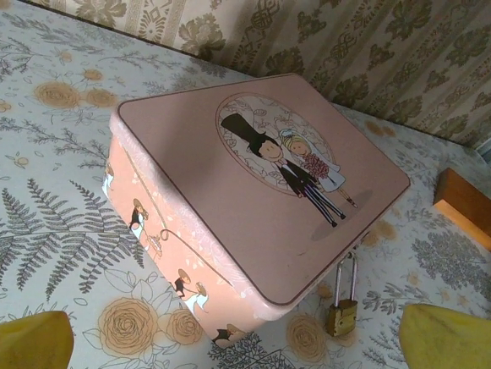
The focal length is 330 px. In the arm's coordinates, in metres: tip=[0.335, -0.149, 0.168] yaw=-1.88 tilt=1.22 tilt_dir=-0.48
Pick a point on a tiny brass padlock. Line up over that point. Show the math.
Tiny brass padlock: at (343, 316)
Spot straight below the gripper: below the image
Offset right in the image ≈ 0.161 m
Offset up in the image ≈ 0.079 m
Image right, in the arm's axes = (cos(yaw), sin(yaw)) = (cos(-1.88), sin(-1.88)) = (-0.304, -0.953)
Image up, in the arm's axes = (-sin(yaw), cos(yaw)) = (0.953, -0.304)
Move = offset right * image right + offset up * image up = 0.161 * (-0.304, -0.953) + 0.079 * (0.953, -0.304) = (0.026, -0.177) m
New position = tip + move = (0.335, -0.149) + (0.026, -0.177) = (0.361, -0.326) m
Distance to move = sqrt(0.026^2 + (-0.177)^2) = 0.179 m
Lined up to begin with (within 0.02 m)? 0.179 >= 0.02, so no
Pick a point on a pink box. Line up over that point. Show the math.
Pink box: at (251, 178)
Spot straight below the gripper: below the image
Offset right in the image ≈ 0.043 m
Offset up in the image ≈ 0.135 m
Image right, in the arm's axes = (cos(yaw), sin(yaw)) = (cos(-1.88), sin(-1.88)) = (-0.304, -0.953)
Image up, in the arm's axes = (-sin(yaw), cos(yaw)) = (0.953, -0.304)
Move = offset right * image right + offset up * image up = 0.043 * (-0.304, -0.953) + 0.135 * (0.953, -0.304) = (0.116, -0.082) m
New position = tip + move = (0.335, -0.149) + (0.116, -0.082) = (0.451, -0.231) m
Distance to move = sqrt(0.116^2 + (-0.082)^2) = 0.142 m
Lined up to begin with (within 0.02 m)? 0.142 >= 0.02, so no
